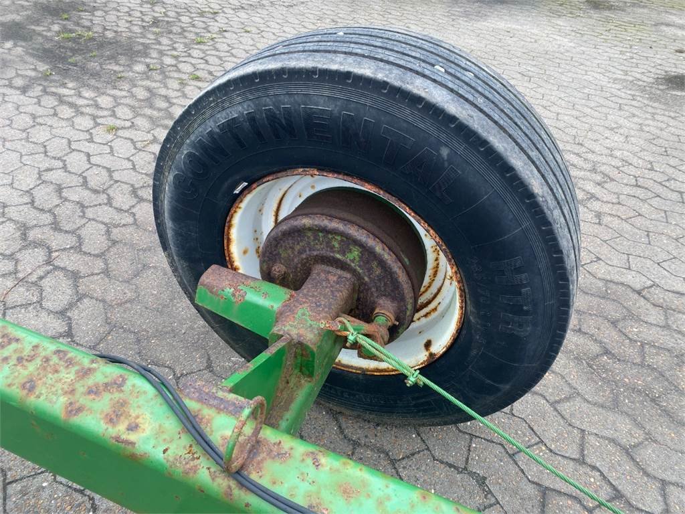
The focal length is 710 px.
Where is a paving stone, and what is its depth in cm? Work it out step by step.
Location: (443, 480)
Endpoints: (399, 461), (491, 502)
Size in the image = √((491 - 399)² + (502 - 461)²) = 101 px
Real size ≈ 25.3 cm
Depth = focal length × real size / size in the image = 710 × 25.3 / 101 = 177.9 cm
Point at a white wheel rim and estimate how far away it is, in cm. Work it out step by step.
Location: (434, 286)
Endpoints: (237, 188), (457, 332)
Size in the image = √((457 - 237)² + (332 - 188)²) = 263 px
Real size ≈ 62.4 cm
Depth = focal length × real size / size in the image = 710 × 62.4 / 263 = 168.5 cm
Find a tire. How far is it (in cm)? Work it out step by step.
Location: (413, 161)
Endpoints: (215, 82), (570, 312)
Size in the image = √((570 - 215)² + (312 - 82)²) = 423 px
Real size ≈ 84.6 cm
Depth = focal length × real size / size in the image = 710 × 84.6 / 423 = 142.0 cm
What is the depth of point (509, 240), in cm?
135.9
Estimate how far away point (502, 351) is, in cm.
149.9
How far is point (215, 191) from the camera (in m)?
1.560
